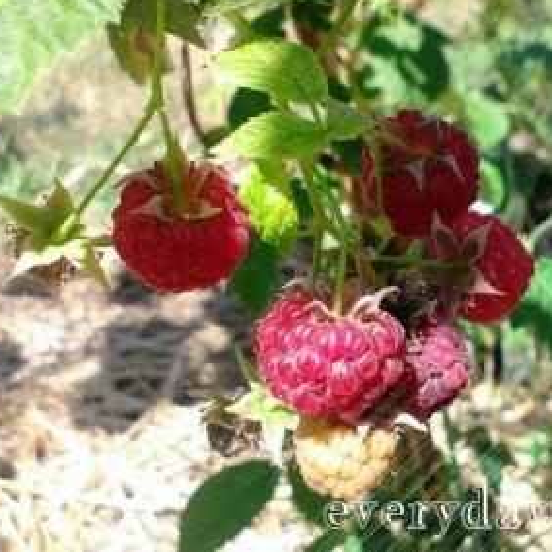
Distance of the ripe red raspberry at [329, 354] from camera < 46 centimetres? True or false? True
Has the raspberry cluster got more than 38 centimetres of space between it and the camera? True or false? False
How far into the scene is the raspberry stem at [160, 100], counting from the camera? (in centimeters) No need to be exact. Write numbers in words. Twenty-one centimetres
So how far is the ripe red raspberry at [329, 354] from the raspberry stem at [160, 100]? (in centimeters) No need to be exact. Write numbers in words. Four centimetres
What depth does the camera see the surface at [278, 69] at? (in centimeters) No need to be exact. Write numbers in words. Twenty centimetres
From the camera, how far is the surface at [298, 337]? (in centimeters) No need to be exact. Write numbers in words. Twenty-one centimetres
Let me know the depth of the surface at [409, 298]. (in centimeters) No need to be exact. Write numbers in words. Twenty-two centimetres
